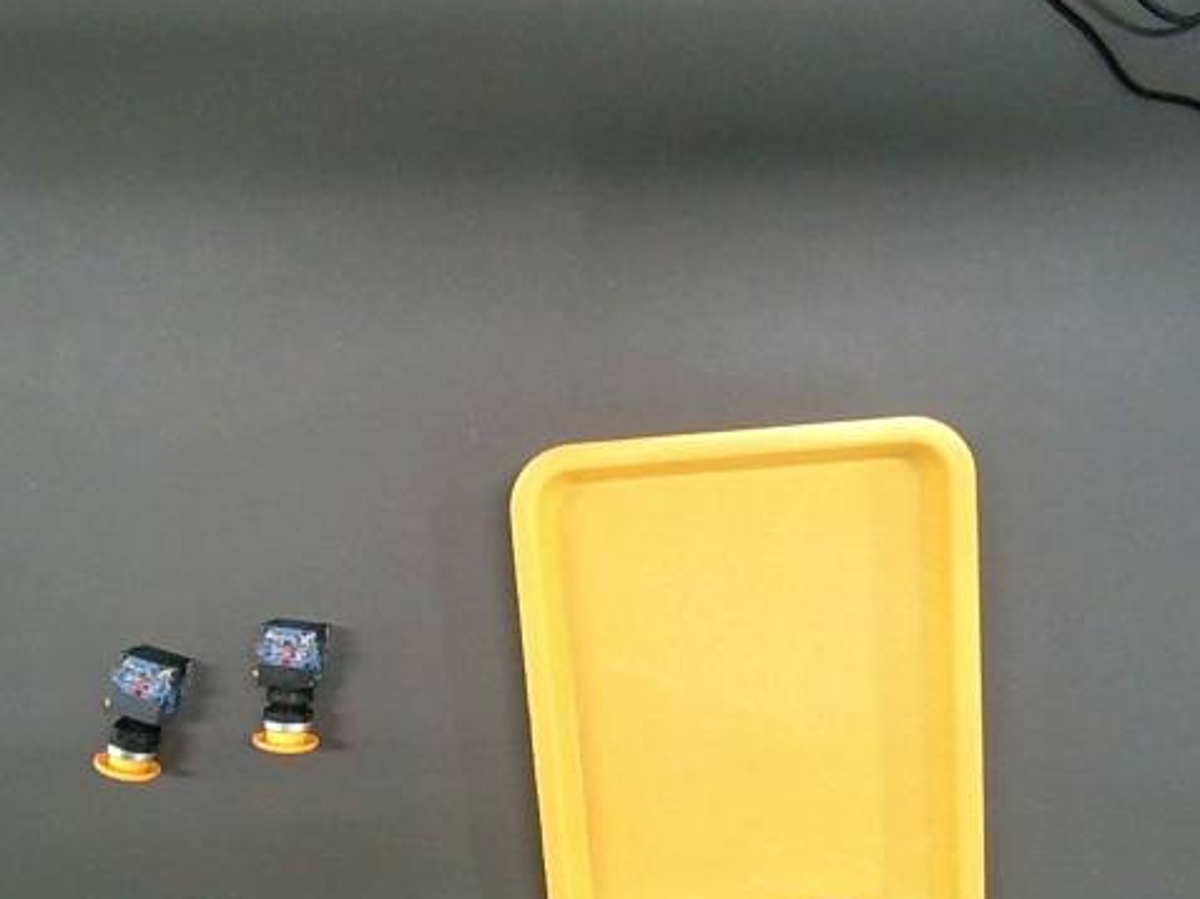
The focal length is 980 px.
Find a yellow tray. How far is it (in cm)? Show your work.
Position in the image: (749, 603)
Edges: (532, 719), (977, 686)
Size in pixels = sqrt((977 - 532)^2 + (719 - 686)^2) = 446 px
Physical size ≈ 26.1 cm
Depth = focal length * physical size / size in pixels = 980 * 26.1 / 446 = 57.3 cm
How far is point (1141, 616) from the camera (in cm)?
58.3
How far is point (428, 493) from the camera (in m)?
0.590
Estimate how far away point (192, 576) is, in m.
0.606
